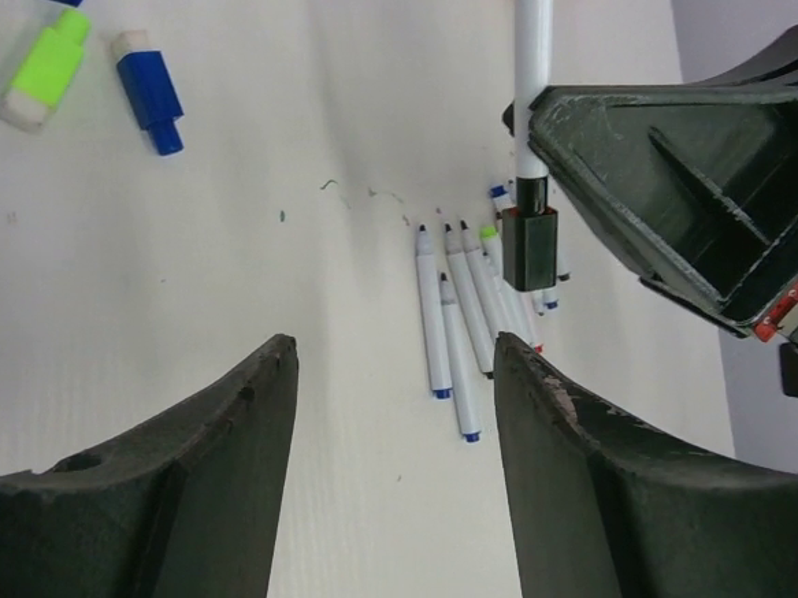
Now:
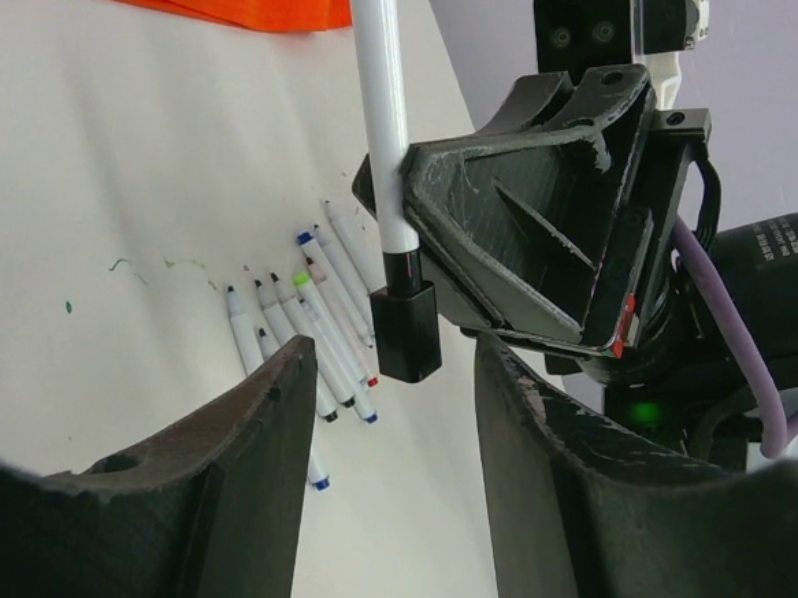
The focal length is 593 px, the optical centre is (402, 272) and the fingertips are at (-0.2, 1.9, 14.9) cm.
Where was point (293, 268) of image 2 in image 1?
[482, 220]
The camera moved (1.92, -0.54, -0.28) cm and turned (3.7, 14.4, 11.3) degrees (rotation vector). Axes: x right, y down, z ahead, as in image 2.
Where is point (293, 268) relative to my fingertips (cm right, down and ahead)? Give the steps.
Match in image 1: (482, 220)
Lens distortion: small
Without the rotation = (482, 220) rotated by (-3.7, -14.4, -11.3) degrees = (325, 258)
Disparity in x = 325 - 293 = 32 px
Pixels from centre = 325 - 402 = -77 px
Depth = (focal length · move right - pixels from centre · move ahead) / disparity = (593 · 1.92 - (-77) · (-0.28)) / 32 = (1138.56 - 21.56) / 32 = 1117 / 32 = 34.9 cm
Right of the camera = (x - centre x) · depth / focal length = (293 - 402) · 34.9 / 593 = -6.4 cm
Down from the camera = (y - centre y) · depth / focal length = (268 - 272) · 34.9 / 593 = -0.2 cm
Offset = (right, down, depth) - fingertips = (-6.4, -0.2, 34.9) - (-0.2, 1.9, 14.9) = (-6.2, -2.1, 20.0) cm
Would closing now pinch that exact spot? no
